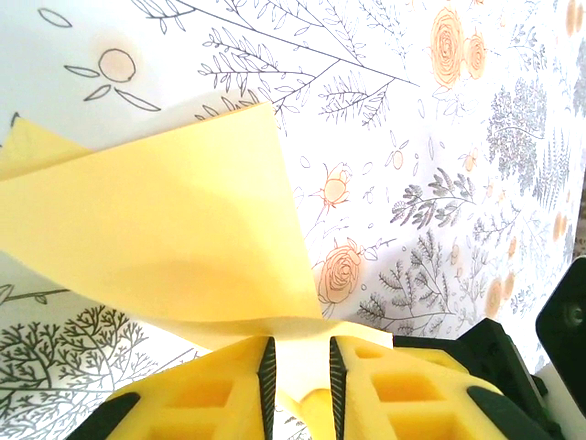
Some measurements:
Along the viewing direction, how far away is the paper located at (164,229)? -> The estimated depth of the paper located at (164,229) from the camera is 3.9 inches.
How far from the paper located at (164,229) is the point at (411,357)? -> As the crow flies, the point at (411,357) to the paper located at (164,229) is 2.8 inches.
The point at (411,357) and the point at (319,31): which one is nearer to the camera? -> Of the point at (319,31) and the point at (411,357), the one nearer the lens is the point at (411,357).
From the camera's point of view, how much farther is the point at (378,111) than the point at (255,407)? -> Relative to the camera, the point at (378,111) is deeper than the point at (255,407) by 3.7 inches.
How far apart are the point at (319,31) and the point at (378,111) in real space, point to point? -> Taking depth into account, the point at (319,31) and the point at (378,111) are 1.9 inches apart.
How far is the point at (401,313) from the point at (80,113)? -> The 3D distance between the point at (401,313) and the point at (80,113) comes to 7.1 inches.
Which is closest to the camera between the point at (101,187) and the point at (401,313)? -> In the depth comparison of the point at (101,187) and the point at (401,313), the closer one is the point at (101,187).
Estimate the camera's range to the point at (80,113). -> The z-distance from the camera to the point at (80,113) is 3.3 inches.
